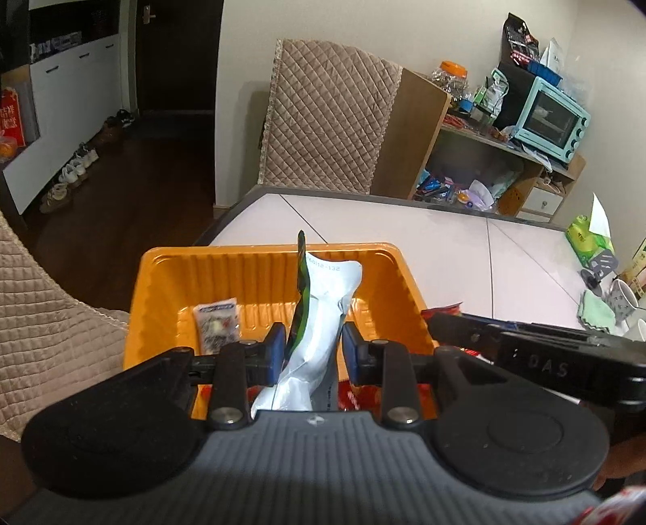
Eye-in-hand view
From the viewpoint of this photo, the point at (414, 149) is 39.1 inches away.
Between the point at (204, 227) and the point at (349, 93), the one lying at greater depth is the point at (204, 227).
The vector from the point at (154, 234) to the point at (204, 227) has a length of 10.7 inches.
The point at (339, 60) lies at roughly 33.4 inches from the camera.
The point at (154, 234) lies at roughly 54.5 inches from the camera.
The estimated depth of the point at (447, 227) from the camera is 20.3 inches.
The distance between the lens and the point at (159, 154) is 75.6 inches.
